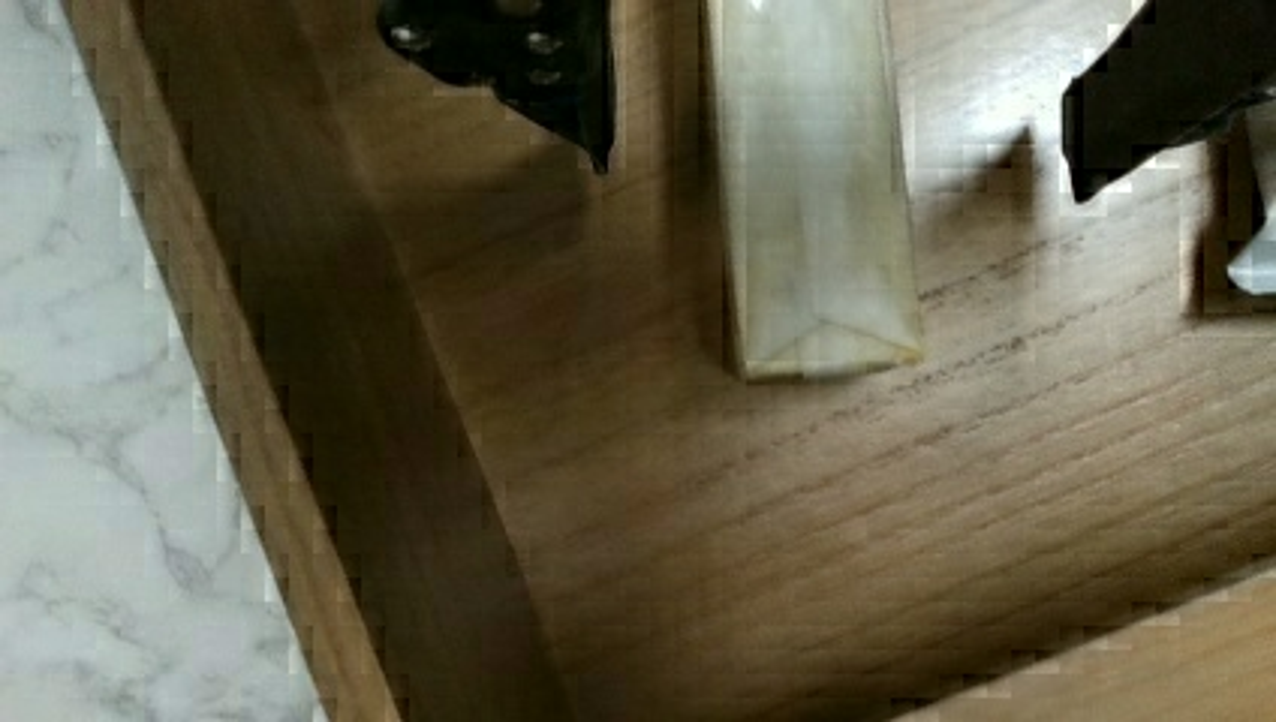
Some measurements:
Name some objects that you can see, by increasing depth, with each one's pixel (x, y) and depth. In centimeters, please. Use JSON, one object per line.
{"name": "translucent rectangular package", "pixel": [808, 133], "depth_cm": 16.4}
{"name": "wooden drawer", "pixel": [492, 440], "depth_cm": 19.8}

